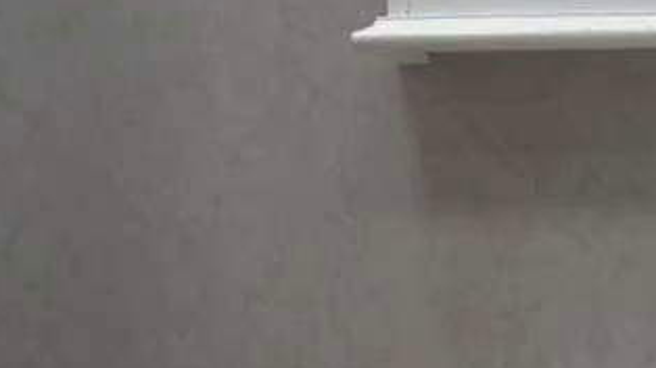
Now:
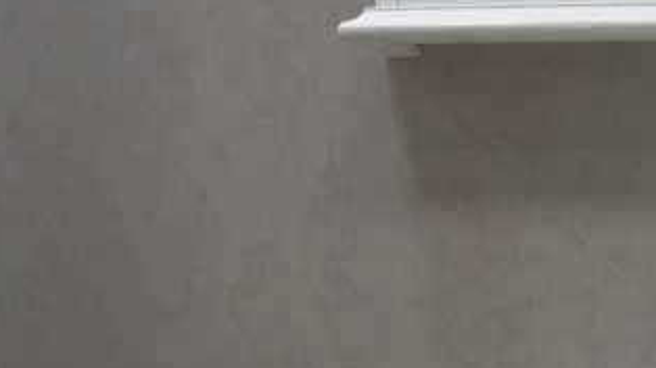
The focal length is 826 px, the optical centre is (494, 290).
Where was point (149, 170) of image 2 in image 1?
[165, 175]
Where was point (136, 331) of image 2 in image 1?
[152, 332]
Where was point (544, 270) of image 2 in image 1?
[551, 273]
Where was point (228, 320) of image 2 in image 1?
[242, 322]
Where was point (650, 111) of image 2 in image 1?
out of view
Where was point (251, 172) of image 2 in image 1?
[265, 177]
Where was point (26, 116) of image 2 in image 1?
[45, 122]
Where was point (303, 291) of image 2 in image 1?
[316, 293]
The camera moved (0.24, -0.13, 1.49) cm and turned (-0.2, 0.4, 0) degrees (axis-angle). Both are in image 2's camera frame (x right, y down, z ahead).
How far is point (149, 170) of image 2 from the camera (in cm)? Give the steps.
Same point in image 1: (165, 175)
Lens distortion: small
Corrected for the turn = (165, 175) rotated by (0.2, -0.4, 0) degrees = (158, 172)
Parallax in x = 158 - 149 = 9 px, too small to triangulate
Depth by eye ~ 74.6 cm
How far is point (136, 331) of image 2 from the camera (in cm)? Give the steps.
Same point in image 1: (152, 332)
Lens distortion: small
Corrected for the turn = (152, 332) rotated by (0.2, -0.4, 0) degrees = (145, 329)
Parallax in x = 145 - 136 = 9 px, too small to triangulate
Depth by eye ~ 77.6 cm
